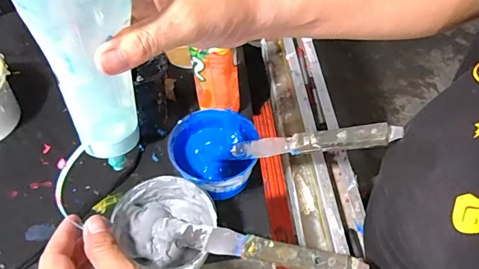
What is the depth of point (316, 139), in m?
0.45
